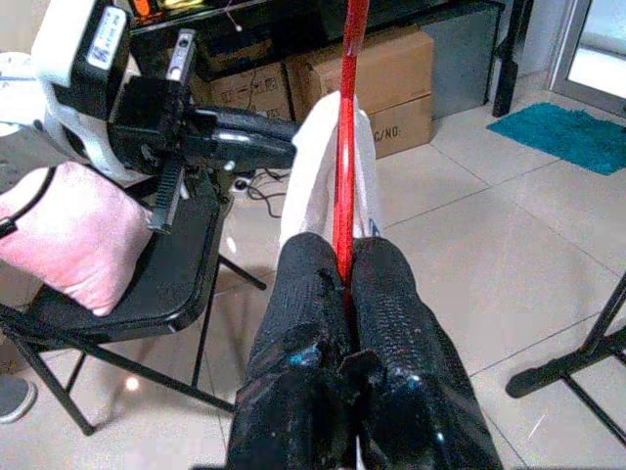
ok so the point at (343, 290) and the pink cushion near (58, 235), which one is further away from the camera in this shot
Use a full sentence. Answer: Looking at the point at (343, 290) and the pink cushion near (58, 235), the one further back is the pink cushion near (58, 235).
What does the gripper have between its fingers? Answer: A long, thin red object
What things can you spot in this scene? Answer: A pink cushion, a black chair, cardboard boxes, a teal mat, black and white equipment, a white item and a long red object.
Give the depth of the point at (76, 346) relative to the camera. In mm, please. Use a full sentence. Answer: Along the camera's viewing axis, the point at (76, 346) is 770 mm out.
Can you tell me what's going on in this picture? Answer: A black gripper holds a long red object in a tiled room, with a chair, some robotic-looking equipment and cardboard boxes around it.
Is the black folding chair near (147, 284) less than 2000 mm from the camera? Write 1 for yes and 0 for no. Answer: 1
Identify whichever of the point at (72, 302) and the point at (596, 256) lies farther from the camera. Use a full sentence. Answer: Of the pair the point at (72, 302) and the point at (596, 256), the one farther out is the point at (596, 256).
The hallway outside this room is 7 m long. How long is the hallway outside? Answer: 7 m
